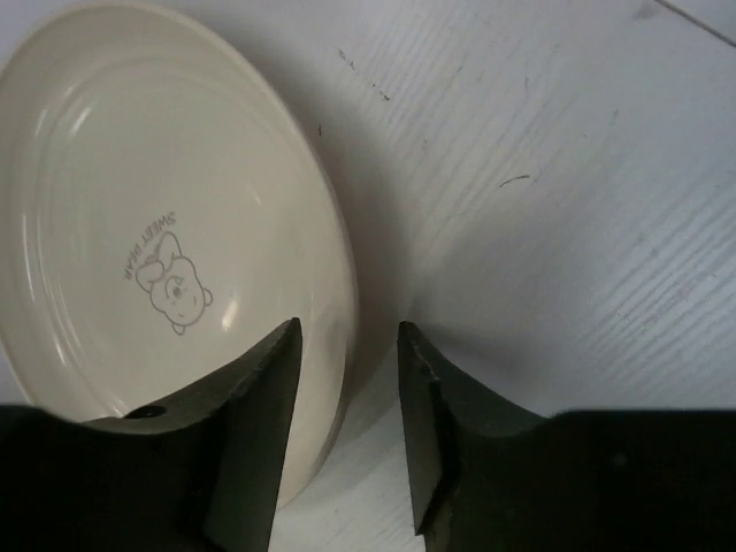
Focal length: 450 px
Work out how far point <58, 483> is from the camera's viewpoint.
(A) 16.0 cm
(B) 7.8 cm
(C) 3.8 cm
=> C
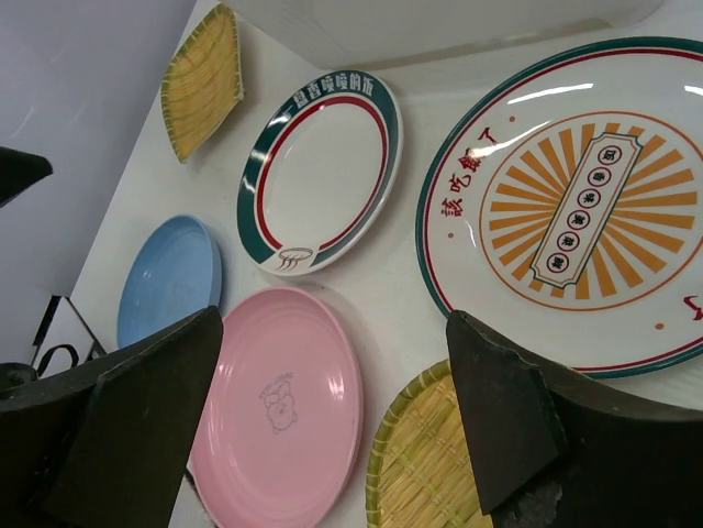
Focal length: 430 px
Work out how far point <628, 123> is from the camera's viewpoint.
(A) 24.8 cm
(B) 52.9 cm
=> A
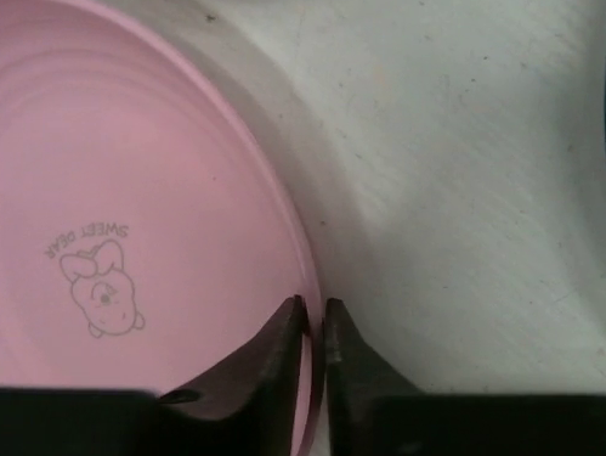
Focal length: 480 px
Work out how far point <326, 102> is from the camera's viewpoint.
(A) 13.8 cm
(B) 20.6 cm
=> A
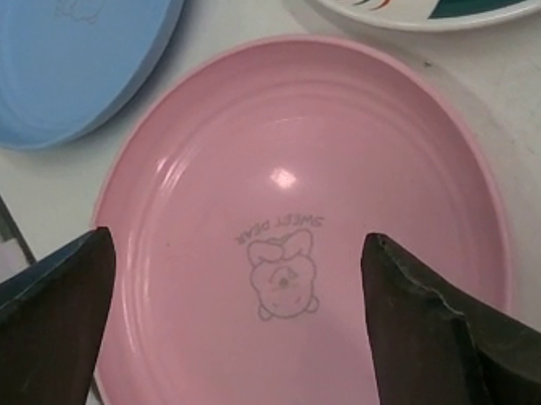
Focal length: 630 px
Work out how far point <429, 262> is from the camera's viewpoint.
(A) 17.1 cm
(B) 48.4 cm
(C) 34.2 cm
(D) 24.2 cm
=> D
